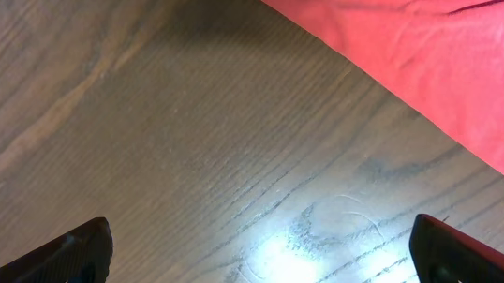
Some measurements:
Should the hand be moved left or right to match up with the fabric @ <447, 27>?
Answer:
I'd say right.
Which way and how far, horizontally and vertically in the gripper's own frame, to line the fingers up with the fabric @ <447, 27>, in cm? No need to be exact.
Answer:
Shift 13 cm to the right and 5 cm up.
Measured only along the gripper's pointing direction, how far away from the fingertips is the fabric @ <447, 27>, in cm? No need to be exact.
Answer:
About 15 cm.
